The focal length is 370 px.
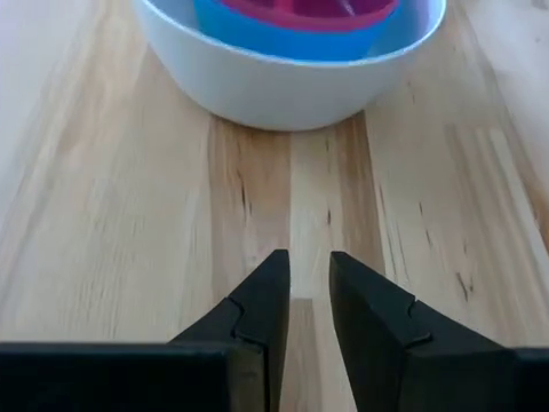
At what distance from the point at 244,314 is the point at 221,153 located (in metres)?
0.13

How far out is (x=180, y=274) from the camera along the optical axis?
0.15 metres

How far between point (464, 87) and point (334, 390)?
8.18 inches

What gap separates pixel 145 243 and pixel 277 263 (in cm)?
8.7

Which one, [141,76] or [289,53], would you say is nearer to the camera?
[289,53]

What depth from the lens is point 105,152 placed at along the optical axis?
0.597 feet

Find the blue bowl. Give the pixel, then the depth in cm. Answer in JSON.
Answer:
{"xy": [287, 41], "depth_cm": 16.3}

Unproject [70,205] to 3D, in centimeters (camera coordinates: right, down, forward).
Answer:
(-9.1, 0.0, 16.5)

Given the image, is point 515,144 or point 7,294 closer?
point 7,294

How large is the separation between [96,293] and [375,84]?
0.486ft

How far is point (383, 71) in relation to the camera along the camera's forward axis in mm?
158

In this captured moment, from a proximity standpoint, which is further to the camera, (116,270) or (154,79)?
(154,79)

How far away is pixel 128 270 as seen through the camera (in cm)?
15.4

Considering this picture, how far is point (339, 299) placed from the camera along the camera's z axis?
3.61 inches

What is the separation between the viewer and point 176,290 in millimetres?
152

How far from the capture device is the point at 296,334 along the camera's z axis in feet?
0.49

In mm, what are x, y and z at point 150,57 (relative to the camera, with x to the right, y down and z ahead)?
(-73, -87, 219)

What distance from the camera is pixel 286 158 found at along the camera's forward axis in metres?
0.19
